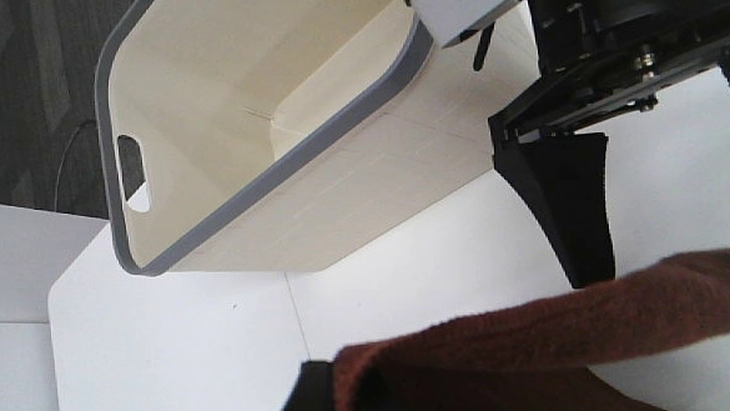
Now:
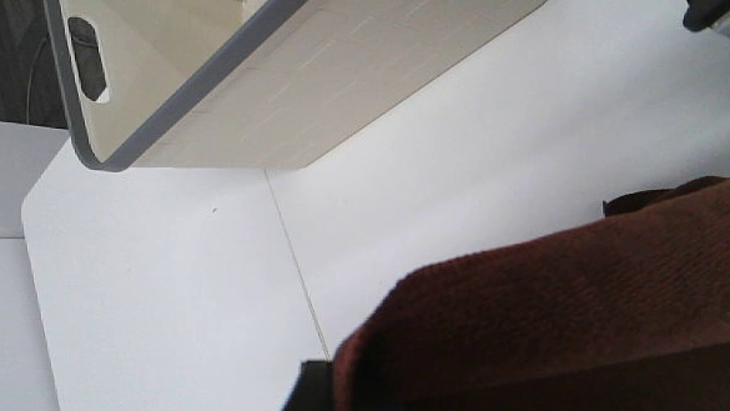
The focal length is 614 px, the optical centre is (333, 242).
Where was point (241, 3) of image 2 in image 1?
[270, 121]
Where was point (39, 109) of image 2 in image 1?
[67, 193]
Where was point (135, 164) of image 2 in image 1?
[170, 269]
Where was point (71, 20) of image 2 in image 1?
[121, 138]
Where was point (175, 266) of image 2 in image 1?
[194, 358]
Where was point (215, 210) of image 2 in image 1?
[235, 306]
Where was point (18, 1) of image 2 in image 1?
[56, 94]
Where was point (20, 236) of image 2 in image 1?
[45, 321]
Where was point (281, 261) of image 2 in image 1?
[296, 358]
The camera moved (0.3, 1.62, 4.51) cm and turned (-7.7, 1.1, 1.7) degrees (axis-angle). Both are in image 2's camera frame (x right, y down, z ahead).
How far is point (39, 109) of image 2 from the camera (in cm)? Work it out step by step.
Same point in image 1: (67, 193)
Lens distortion: small
Without the rotation = (67, 193) rotated by (7.7, -1.1, -1.7) degrees = (45, 116)
Parallax in y = 116 − 109 = 7 px, too small to triangulate
Depth by eye ≈ 277.8 cm
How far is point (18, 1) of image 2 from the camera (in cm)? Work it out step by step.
Same point in image 1: (56, 94)
Lens distortion: small
Without the rotation = (56, 94) rotated by (7.7, -1.1, -1.7) degrees = (24, 10)
Parallax in y = 10 − 1 = 9 px, too small to triangulate
Depth by eye ≈ 290.5 cm
